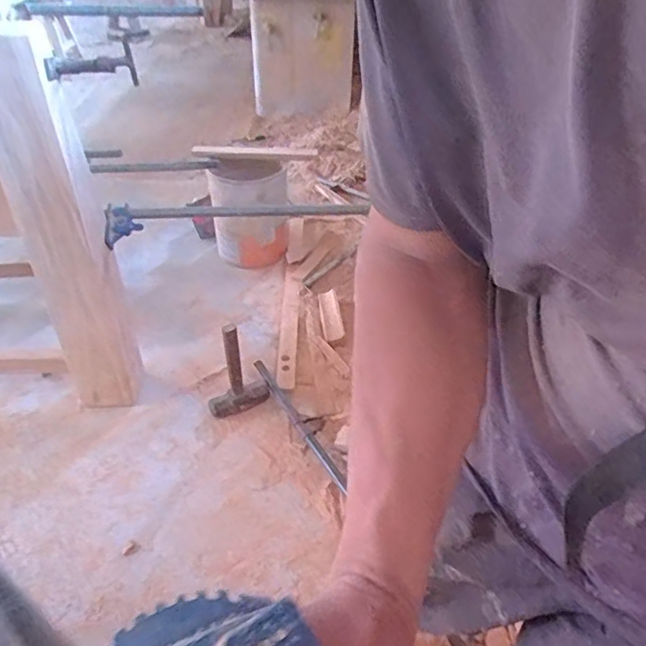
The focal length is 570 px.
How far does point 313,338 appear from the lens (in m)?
1.844

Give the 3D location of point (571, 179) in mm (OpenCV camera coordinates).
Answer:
(98, -57, 225)

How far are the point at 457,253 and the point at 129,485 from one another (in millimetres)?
1266

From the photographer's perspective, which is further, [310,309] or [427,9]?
[310,309]

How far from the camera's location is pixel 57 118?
1102 millimetres

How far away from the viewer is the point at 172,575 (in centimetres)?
121.5

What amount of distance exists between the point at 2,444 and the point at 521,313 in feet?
4.896

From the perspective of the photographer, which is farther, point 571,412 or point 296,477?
point 296,477

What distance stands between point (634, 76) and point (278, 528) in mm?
1284

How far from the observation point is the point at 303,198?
2.583 meters

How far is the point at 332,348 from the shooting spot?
71.20 inches

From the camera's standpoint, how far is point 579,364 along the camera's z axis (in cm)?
31.2

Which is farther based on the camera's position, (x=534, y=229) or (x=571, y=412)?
(x=571, y=412)

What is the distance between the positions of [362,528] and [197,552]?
1.067m

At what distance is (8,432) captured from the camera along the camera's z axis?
1.493 meters

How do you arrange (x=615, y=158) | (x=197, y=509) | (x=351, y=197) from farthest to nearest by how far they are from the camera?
1. (x=351, y=197)
2. (x=197, y=509)
3. (x=615, y=158)

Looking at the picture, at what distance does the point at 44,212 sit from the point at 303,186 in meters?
1.599

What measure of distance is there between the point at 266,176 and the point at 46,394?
3.143 ft

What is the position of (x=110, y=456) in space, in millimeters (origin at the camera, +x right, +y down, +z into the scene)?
(-551, 346, 1470)

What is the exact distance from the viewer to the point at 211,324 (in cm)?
188.3

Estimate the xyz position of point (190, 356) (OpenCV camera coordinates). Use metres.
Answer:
(-0.412, 0.103, 1.764)

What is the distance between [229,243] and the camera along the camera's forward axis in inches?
80.42

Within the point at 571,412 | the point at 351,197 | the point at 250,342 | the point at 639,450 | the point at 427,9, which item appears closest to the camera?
the point at 427,9
